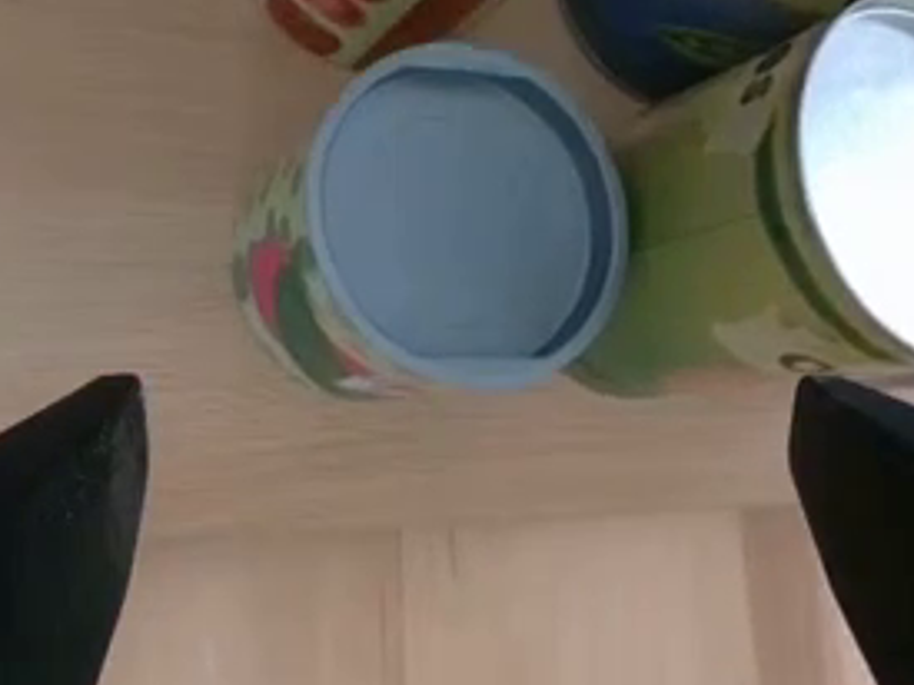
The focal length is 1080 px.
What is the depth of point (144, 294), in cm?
22.5
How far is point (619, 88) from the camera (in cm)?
28.4
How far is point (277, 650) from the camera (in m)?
0.263
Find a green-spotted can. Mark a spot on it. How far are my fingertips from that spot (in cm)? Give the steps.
Where the fingertips would meet: at (488, 415), depth ≈ 10.9 cm
Green-spotted can: at (453, 231), depth ≈ 19.8 cm
Ahead = object depth − fingertip depth = 19.8 − 10.9 = 8.9 cm
Right of the fingertips ≈ 0.2 cm
Down from the fingertips ≈ -1.9 cm
Distance = √(ahead² + right² + down²) = √(8.9² + 0.2² + (-1.9)²) = 9.1 cm
